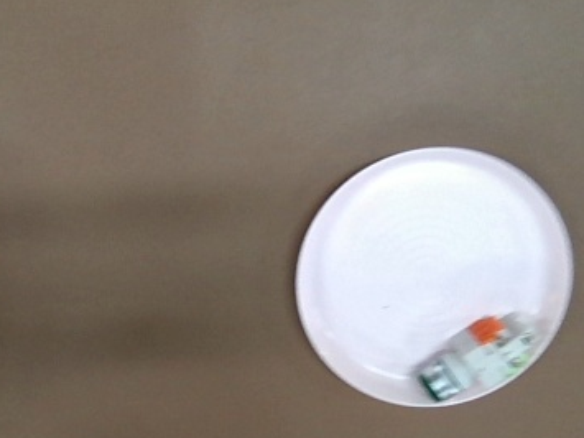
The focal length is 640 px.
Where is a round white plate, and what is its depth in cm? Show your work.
Location: (436, 241)
Endpoints: (296, 277), (571, 277)
Size in the image = 571 - 296 = 275 px
Actual size ~ 18.6 cm
Distance from the camera = focal length * actual size / size in the image = 640 * 18.6 / 275 = 43.3 cm
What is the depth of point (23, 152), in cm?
46.2
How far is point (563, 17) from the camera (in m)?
0.406
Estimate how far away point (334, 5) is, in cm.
41.8
